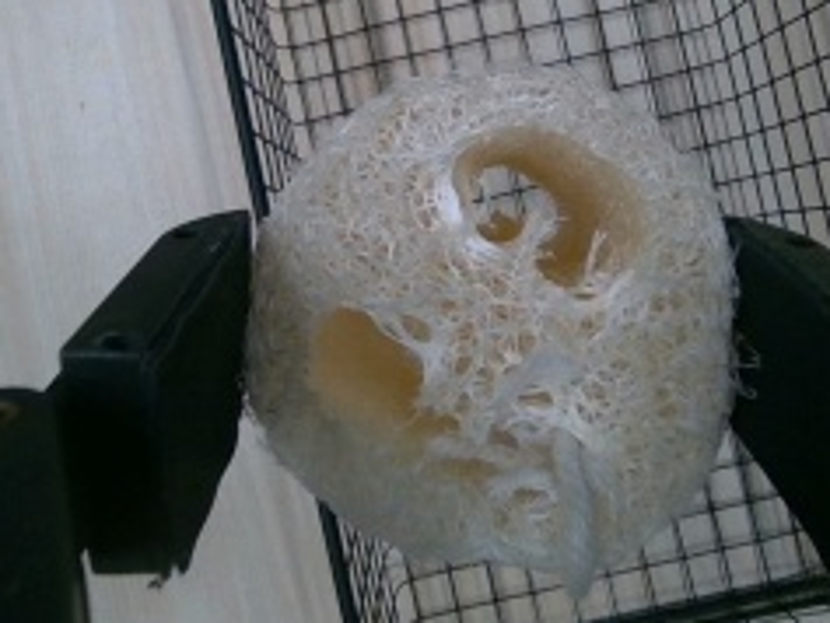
> To grasp the pale loofah sponge, what opening width is needed in cm?
The breadth of the pale loofah sponge is about 5.5 centimeters.
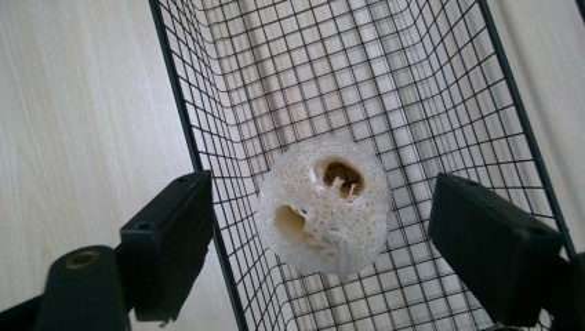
> To grasp the pale round loofah sponge, what opening width is needed in cm?
The breadth of the pale round loofah sponge is about 5.8 centimeters.
